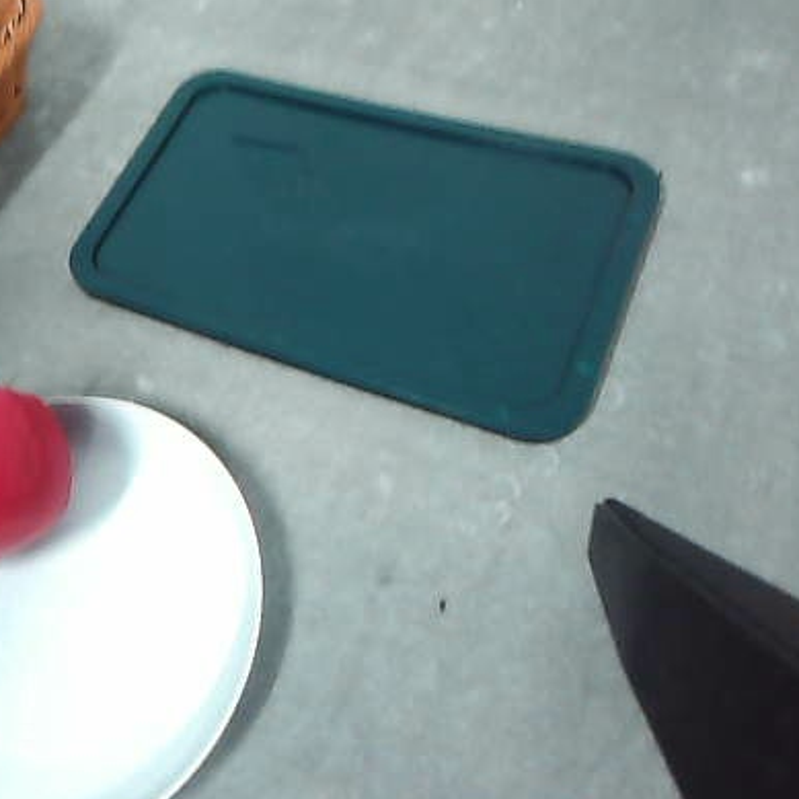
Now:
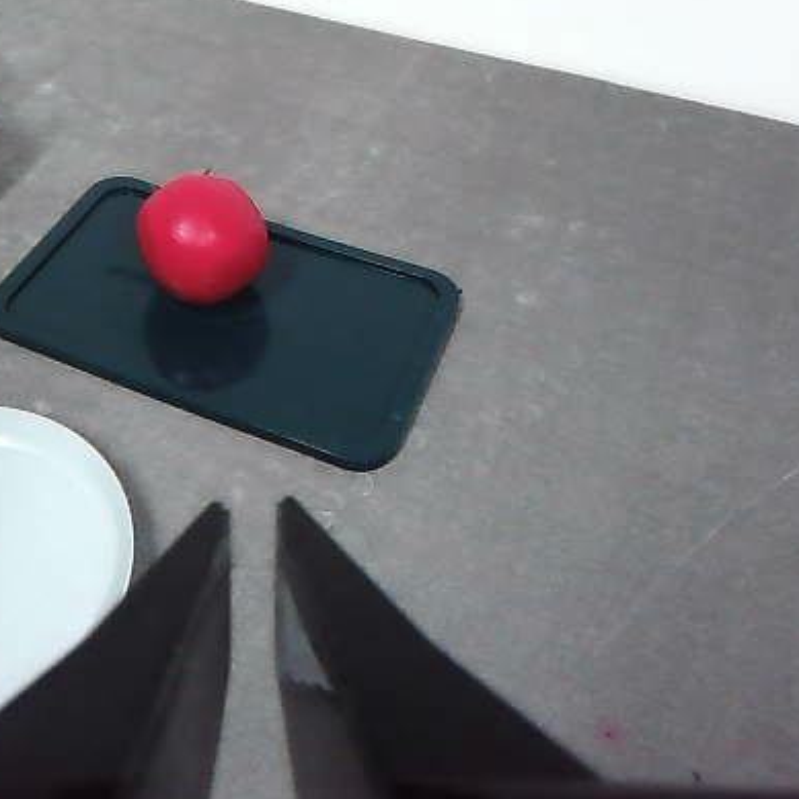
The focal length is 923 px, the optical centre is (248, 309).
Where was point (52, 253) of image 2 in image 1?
[139, 182]
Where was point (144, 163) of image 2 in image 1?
[238, 46]
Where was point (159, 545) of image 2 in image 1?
[292, 557]
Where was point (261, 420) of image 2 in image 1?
[407, 383]
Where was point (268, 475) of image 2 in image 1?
[420, 456]
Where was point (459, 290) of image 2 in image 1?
[658, 175]
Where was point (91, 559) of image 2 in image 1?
[215, 582]
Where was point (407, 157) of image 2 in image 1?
out of view
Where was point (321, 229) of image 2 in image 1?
[466, 108]
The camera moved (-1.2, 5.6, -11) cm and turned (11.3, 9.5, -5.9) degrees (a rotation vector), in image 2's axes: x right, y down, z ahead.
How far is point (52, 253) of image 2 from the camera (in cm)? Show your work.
Same point in image 1: (139, 182)
Lens distortion: small
Without the rotation = (139, 182) rotated by (-11.3, -9.5, 5.9) degrees = (-15, 345)
Shift in y = 345 − 253 = 92 px
Pixels from centre = 345 − 309 = 36 px
Depth = (focal length × move down − pixels from centre × move ahead) / shift = (923 × 5.6 − 36 × (-11)) / 92 = (5168.8 − (-396)) / 92 = 5564.8 / 92 = 60.5 cm
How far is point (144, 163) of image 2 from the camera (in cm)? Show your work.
Same point in image 1: (238, 46)
Lens distortion: small
Without the rotation = (238, 46) rotated by (-11.3, -9.5, 5.9) degrees = (104, 225)
Shift in y = 225 − 163 = 62 px
Pixels from centre = 225 − 309 = -84 px
Depth = (focal length × move down − pixels from centre × move ahead) / shift = (923 × 5.6 − (-84) × (-11)) / 62 = (5168.8 − 924) / 62 = 4244.8 / 62 = 68.5 cm
